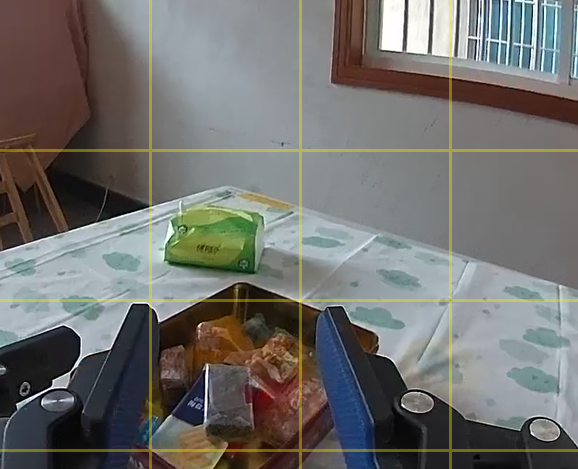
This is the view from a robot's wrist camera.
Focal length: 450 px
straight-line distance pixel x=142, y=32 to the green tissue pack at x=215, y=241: 1.76 meters
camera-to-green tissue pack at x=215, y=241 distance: 0.62 meters
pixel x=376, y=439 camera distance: 0.08 meters
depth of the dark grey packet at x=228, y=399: 0.32 meters
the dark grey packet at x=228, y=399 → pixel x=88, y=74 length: 2.46 meters
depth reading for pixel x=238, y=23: 1.62 meters
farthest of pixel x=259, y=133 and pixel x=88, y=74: Pixel x=88, y=74
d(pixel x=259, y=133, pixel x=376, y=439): 1.69 meters
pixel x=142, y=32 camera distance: 1.94 meters
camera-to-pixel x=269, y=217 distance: 0.84 meters
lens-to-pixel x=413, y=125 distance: 1.36 meters
